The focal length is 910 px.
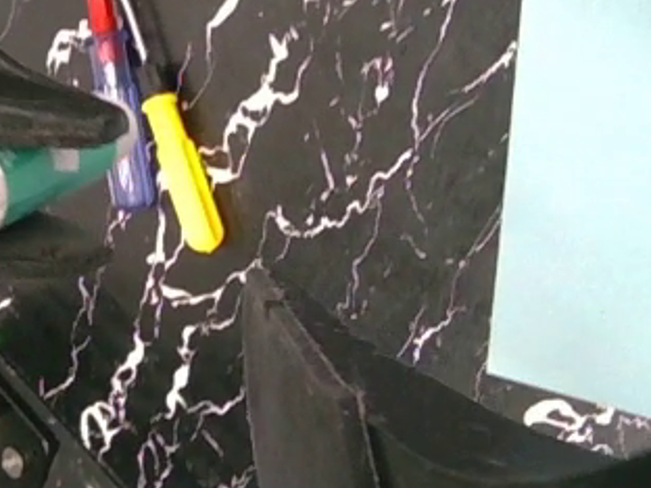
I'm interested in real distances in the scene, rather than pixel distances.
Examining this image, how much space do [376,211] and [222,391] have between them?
136 mm

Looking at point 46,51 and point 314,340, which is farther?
point 46,51

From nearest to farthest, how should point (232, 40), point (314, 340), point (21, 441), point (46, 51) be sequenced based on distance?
1. point (314, 340)
2. point (232, 40)
3. point (46, 51)
4. point (21, 441)

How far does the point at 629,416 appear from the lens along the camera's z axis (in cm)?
37.4

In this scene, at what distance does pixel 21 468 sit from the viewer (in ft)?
1.909

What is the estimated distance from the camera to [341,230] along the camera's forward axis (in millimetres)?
427

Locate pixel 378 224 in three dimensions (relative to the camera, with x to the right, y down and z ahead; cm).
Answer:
(2.1, -0.9, 41.6)

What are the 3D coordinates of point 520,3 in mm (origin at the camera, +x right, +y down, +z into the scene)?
(73, -94, 367)

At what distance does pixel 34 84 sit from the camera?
159 mm

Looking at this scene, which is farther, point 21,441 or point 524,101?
point 21,441

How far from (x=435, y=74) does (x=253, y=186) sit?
0.108 m

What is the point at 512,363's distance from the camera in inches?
15.45

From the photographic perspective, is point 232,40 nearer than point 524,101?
No

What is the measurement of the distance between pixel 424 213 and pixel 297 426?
30.8 cm

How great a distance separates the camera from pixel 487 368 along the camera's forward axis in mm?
402

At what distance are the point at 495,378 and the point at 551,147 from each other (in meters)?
0.099

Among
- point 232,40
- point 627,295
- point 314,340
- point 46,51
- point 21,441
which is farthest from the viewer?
point 21,441

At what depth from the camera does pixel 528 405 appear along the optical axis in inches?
15.54

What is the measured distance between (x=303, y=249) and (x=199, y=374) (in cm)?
10.0

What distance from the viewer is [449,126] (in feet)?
1.283

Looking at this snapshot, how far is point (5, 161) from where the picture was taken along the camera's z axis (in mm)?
151

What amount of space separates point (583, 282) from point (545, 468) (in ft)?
1.037

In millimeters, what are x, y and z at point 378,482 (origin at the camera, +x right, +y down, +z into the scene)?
(4, 18, 73)
